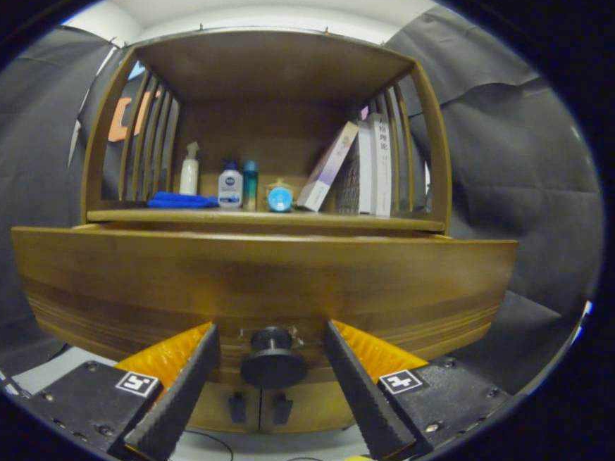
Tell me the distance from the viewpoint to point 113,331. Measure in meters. The distance from the camera to point 113,331 is 0.117 m.
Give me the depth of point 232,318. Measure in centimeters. Seen from the camera, point 232,318 lies at a depth of 13.8 cm.
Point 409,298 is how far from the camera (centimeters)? The distance between the lens and point 409,298 is 16.6 cm.
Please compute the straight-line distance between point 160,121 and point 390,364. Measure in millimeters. The actual distance between point 160,121 and point 390,364 is close to 672 mm.
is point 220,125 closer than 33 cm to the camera No
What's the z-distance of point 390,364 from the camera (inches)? Relative to the camera, point 390,364 sits at a depth of 3.4 in.
